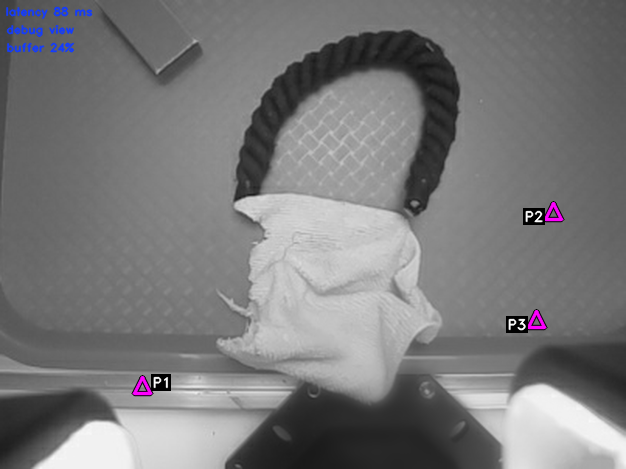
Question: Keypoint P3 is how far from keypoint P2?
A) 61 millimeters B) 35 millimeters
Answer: A

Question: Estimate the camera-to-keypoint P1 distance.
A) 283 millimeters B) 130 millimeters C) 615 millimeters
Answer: A

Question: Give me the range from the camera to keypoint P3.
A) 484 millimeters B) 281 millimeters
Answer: B

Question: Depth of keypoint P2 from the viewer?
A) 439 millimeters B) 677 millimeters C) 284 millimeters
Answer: C

